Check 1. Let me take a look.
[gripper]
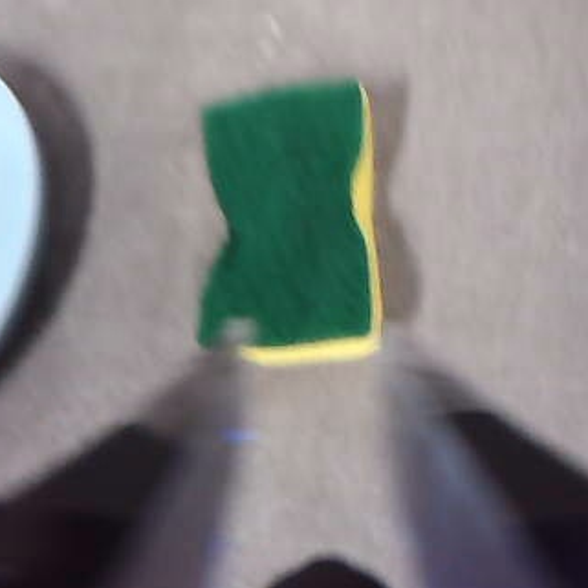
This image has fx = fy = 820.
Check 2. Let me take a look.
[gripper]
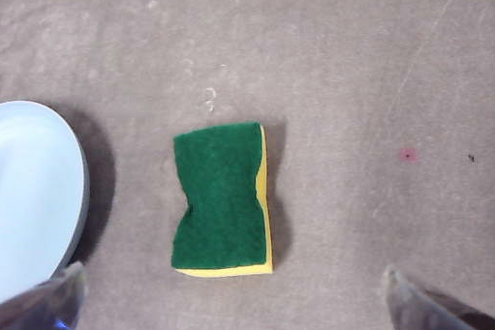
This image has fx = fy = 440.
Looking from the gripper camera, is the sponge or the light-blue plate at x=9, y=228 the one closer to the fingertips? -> sponge
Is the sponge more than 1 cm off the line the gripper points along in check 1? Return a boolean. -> true
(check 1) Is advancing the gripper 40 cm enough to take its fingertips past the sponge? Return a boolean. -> true
